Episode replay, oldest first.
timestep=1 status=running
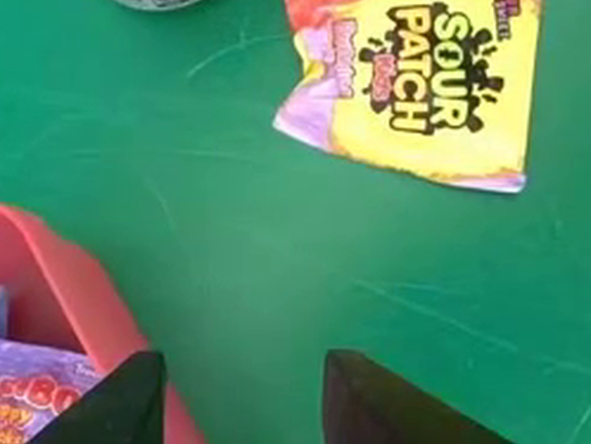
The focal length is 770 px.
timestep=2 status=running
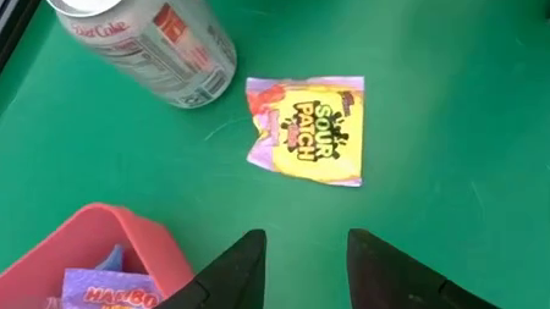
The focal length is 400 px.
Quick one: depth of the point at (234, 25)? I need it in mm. 296 mm
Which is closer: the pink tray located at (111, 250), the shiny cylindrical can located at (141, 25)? the shiny cylindrical can
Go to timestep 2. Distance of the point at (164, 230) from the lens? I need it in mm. 268 mm
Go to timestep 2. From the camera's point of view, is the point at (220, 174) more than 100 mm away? yes
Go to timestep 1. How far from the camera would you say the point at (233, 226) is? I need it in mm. 259 mm
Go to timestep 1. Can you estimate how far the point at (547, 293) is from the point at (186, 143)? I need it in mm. 122 mm
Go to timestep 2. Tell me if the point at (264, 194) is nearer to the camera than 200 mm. no
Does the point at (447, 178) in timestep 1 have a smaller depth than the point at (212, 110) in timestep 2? yes
